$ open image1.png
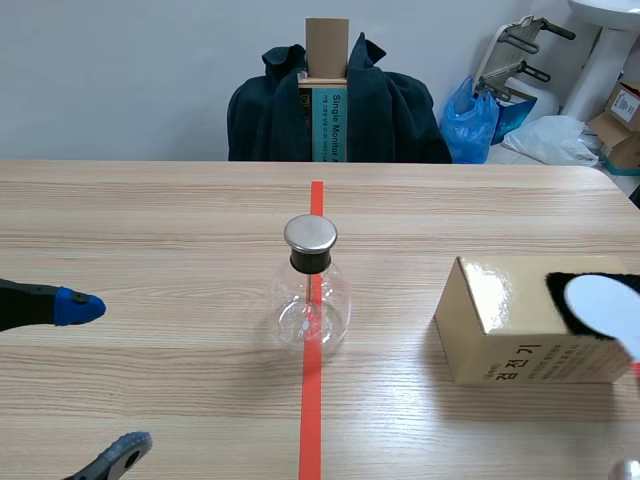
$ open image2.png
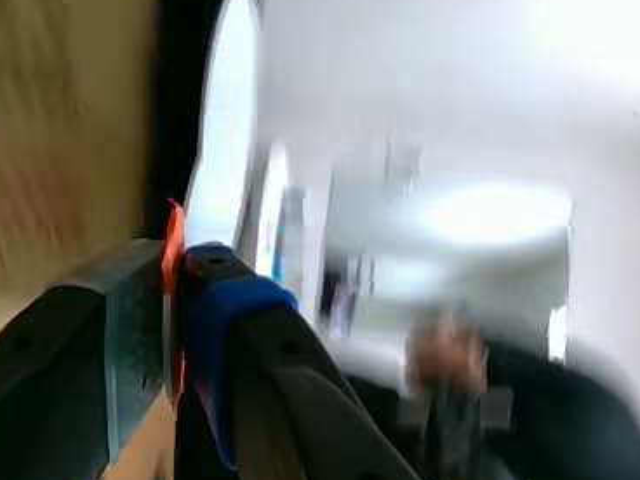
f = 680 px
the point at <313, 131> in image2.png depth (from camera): 8.3 ft
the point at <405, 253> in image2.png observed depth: 8.2 ft
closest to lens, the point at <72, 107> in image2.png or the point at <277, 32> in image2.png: The point at <72, 107> in image2.png
